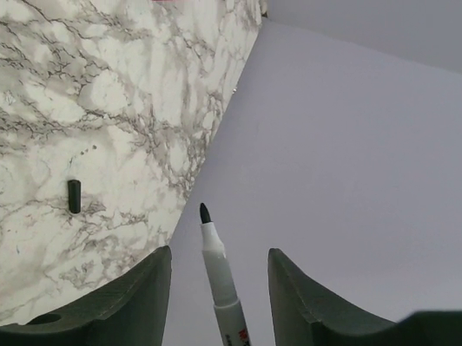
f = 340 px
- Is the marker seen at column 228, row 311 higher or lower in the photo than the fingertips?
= lower
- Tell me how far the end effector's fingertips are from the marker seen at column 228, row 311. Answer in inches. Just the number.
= 1.3
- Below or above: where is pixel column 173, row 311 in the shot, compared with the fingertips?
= below
